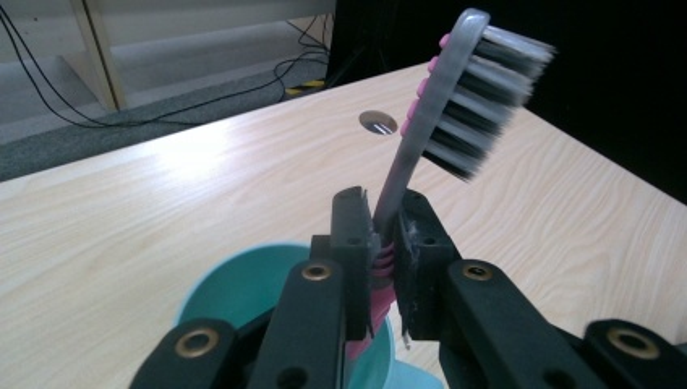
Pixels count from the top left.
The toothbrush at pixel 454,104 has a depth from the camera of 8 centimetres.
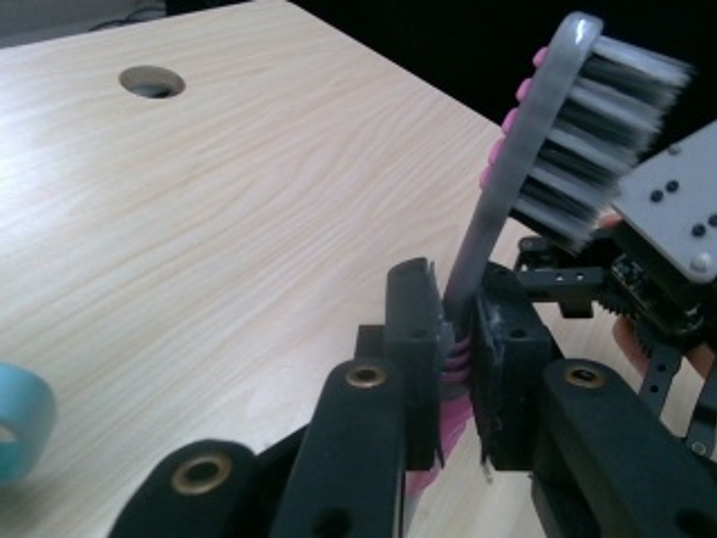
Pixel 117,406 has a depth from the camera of 24 centimetres.
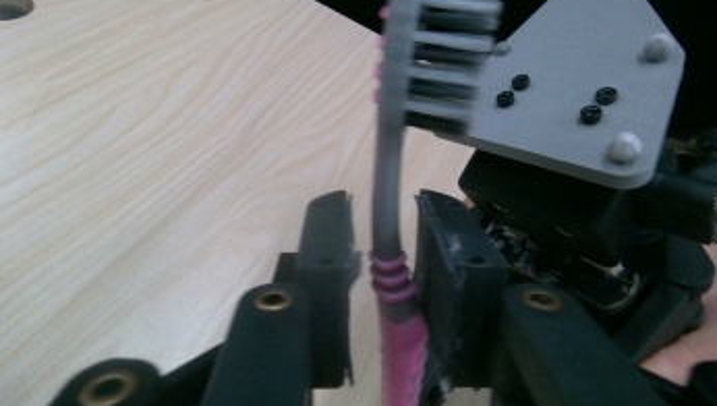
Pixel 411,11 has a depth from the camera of 7 centimetres.
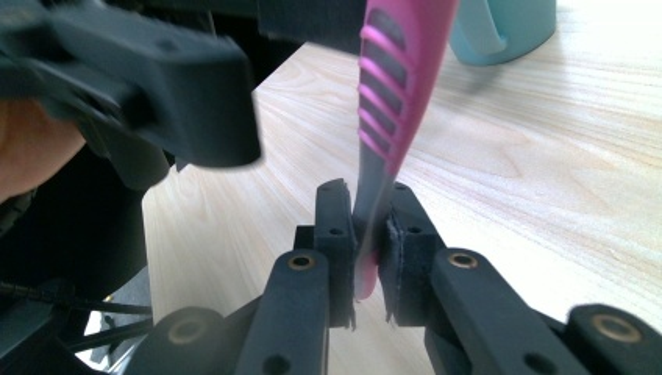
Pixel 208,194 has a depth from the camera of 34 centimetres.
